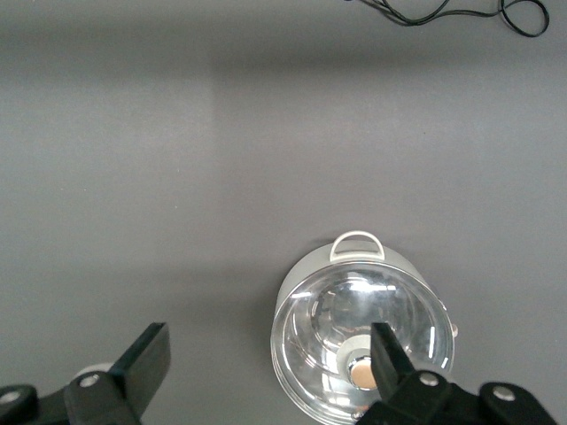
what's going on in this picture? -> a white pot with a clear lid sits on a plain grey surface, with black gripper fingers reaching in from the bottom and a dark cable at the top right.
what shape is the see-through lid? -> it's round.
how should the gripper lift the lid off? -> grip the knob in the middle and lift straight up gently, since the clear part could be breakable.
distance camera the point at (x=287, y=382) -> 46.7 cm
